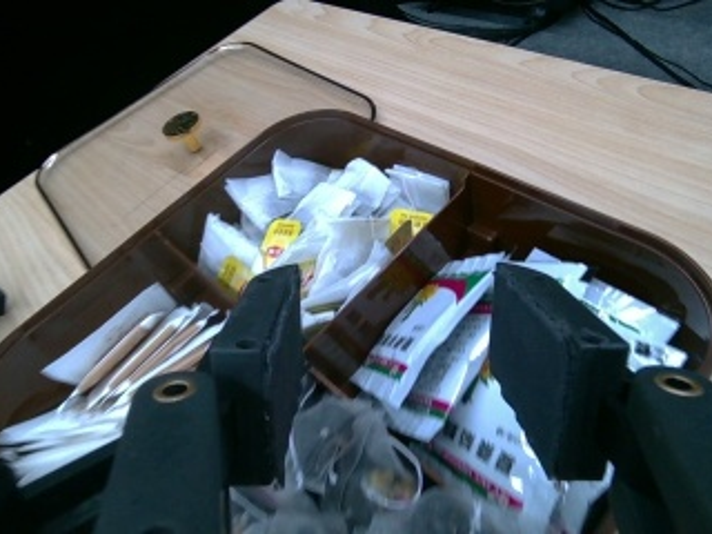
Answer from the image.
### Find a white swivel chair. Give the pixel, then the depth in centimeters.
no white swivel chair in this image

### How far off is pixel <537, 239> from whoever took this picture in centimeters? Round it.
24

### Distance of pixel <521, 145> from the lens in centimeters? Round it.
33

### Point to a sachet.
<421, 328>

